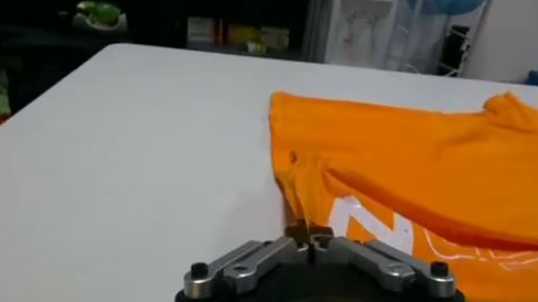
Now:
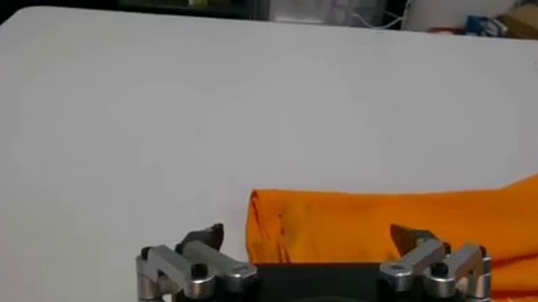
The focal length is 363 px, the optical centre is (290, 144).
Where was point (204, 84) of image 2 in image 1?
[260, 115]
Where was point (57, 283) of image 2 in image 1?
[112, 281]
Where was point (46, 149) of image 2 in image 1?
[115, 162]
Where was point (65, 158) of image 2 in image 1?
[130, 170]
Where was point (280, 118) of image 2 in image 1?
hidden
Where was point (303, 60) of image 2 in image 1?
[357, 99]
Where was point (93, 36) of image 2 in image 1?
[164, 69]
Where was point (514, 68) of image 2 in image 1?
out of view
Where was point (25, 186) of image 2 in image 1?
[94, 192]
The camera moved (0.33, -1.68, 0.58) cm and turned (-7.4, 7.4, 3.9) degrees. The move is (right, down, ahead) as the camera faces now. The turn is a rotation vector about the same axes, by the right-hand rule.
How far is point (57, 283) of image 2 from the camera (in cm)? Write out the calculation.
In image 1: (112, 281)
Lens distortion: small
Corrected for the turn = (112, 281) rotated by (7.4, -7.4, -3.9) degrees = (68, 251)
Shift in y = 251 - 283 = -32 px
Pixels from centre = 251 - 144 = 107 px
Depth = (focal length × move down - pixels from centre × move ahead) / shift = (363 × (-1.68) - 107 × 0.58) / (-32) = (-609.84 - 62.06) / (-32) = -671.9 / (-32) = 21.0 cm
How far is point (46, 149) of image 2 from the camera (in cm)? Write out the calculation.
In image 1: (115, 162)
Lens distortion: small
Corrected for the turn = (115, 162) rotated by (7.4, -7.4, -3.9) degrees = (53, 129)
Shift in y = 129 - 149 = -20 px
Pixels from centre = 129 - 144 = -15 px
Depth = (focal length × move down - pixels from centre × move ahead) / shift = (363 × (-1.68) - (-15) × 0.58) / (-20) = (-609.84 - (-8.7)) / (-20) = -601.14 / (-20) = 30.1 cm
